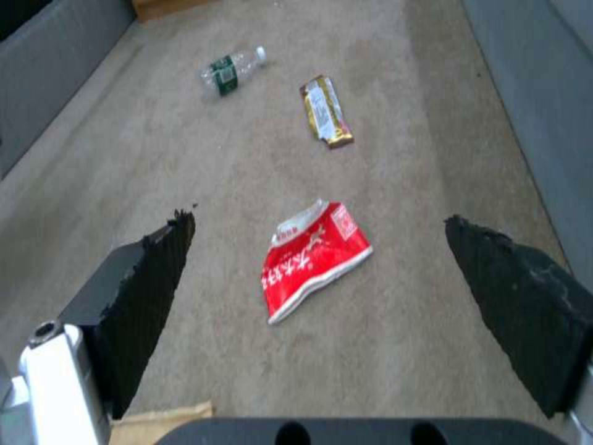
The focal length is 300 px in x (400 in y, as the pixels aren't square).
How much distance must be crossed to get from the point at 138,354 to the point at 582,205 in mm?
429

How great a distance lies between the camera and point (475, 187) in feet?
1.501

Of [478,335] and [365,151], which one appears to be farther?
[365,151]

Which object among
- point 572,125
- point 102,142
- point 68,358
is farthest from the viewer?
point 102,142

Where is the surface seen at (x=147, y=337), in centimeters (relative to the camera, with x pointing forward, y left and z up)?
(8.6, 4.3, -2.4)

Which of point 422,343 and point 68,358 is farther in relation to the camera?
point 422,343

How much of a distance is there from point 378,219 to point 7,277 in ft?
2.415

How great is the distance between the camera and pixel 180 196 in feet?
2.024

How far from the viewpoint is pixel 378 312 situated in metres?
0.393

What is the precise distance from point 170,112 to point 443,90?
674 mm

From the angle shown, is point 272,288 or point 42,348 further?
point 272,288

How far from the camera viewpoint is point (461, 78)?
0.600 meters

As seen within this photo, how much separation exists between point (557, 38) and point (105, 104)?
1093mm

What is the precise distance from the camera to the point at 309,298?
42.7cm

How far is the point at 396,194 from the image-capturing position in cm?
48.7

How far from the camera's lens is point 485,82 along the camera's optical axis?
1.888 feet

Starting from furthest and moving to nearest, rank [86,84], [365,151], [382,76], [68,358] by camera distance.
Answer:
1. [86,84]
2. [382,76]
3. [365,151]
4. [68,358]

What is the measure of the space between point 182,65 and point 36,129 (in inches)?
18.23

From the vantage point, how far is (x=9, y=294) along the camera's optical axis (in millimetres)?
579

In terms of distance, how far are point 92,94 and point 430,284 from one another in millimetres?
1136

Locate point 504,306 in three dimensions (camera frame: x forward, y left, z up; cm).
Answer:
(9.2, -6.4, -1.9)

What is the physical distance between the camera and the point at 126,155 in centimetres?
75.3

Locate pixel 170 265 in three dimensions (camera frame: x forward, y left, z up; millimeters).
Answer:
(100, 42, -11)
